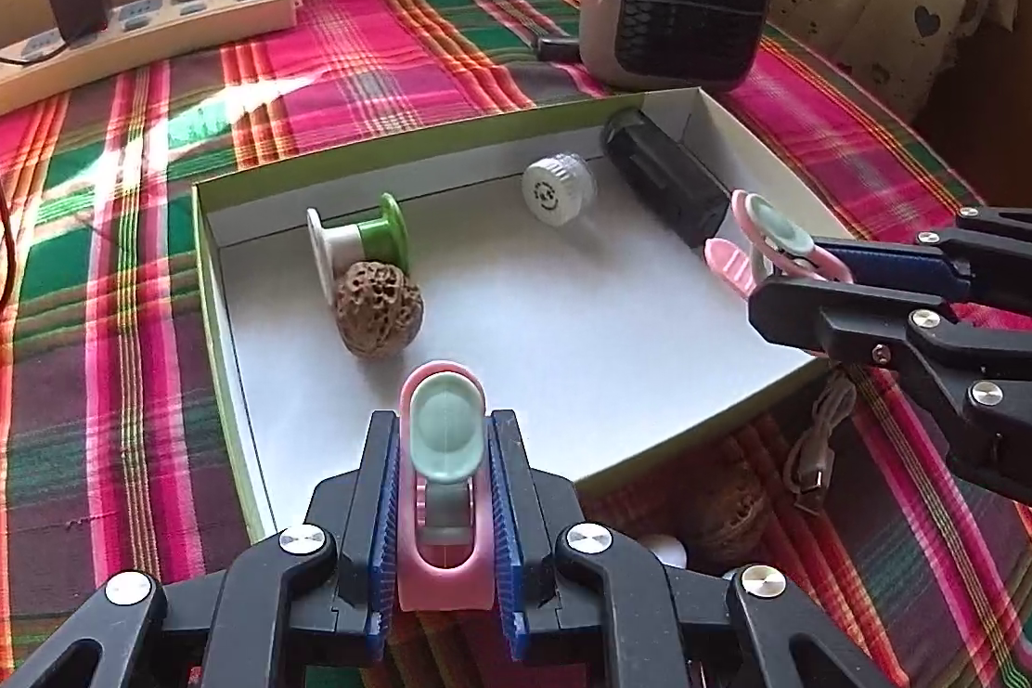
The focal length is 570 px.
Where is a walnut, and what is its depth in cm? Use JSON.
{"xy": [380, 307], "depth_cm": 17.4}
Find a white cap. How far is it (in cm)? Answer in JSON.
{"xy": [561, 182], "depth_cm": 21.5}
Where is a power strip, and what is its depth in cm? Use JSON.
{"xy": [256, 1], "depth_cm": 33.7}
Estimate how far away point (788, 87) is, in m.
0.350
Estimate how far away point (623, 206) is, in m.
0.244
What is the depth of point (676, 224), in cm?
22.8
